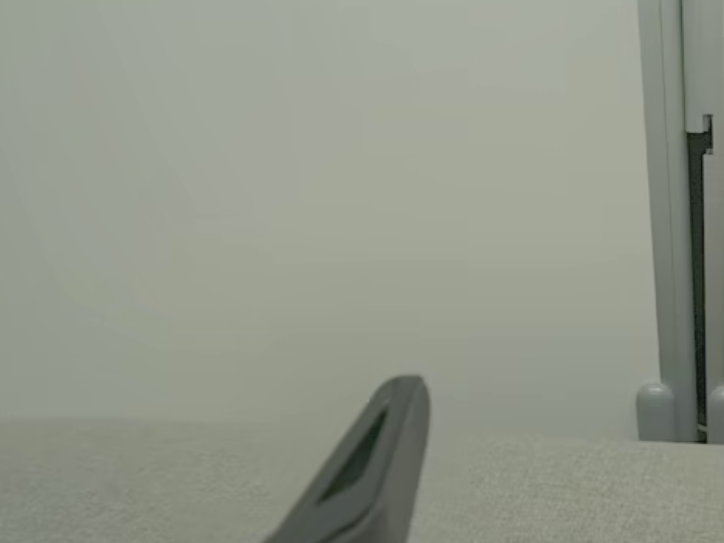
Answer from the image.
depth to the spot at (78, 331): 104.2 cm.
additional distance the spot at (5, 167) beyond the spot at (36, 520): 54.9 cm.
the spot at (25, 126) / the spot at (690, 163) distance: 72.3 cm.
the spot at (519, 65) distance from viewpoint: 67.7 cm.
the spot at (25, 126) distance to camera: 96.5 cm.
depth reading for the spot at (703, 152): 62.4 cm.
the spot at (690, 163) z distance from camera: 63.7 cm.
